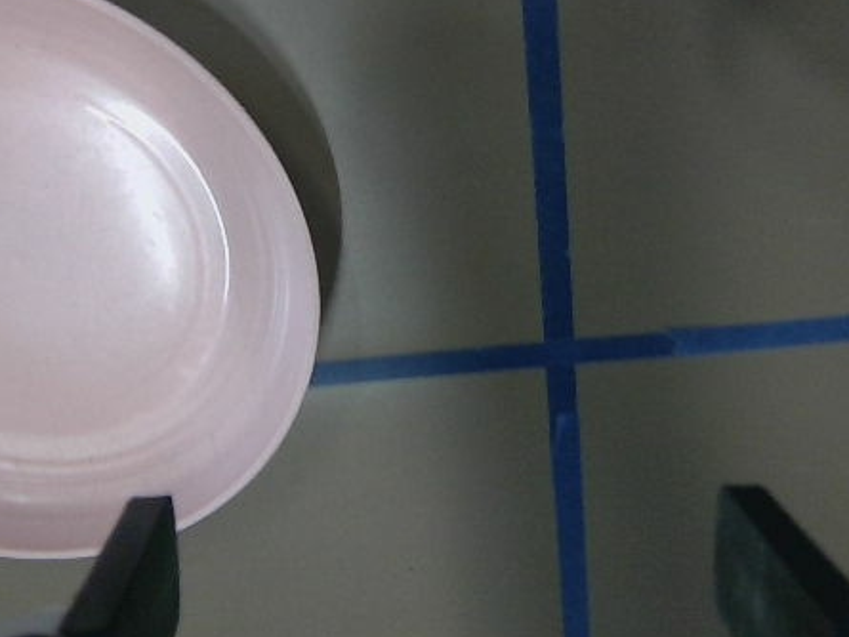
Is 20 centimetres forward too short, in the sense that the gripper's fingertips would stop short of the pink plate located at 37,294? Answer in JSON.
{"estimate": false}
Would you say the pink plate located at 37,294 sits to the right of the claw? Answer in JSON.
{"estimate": false}
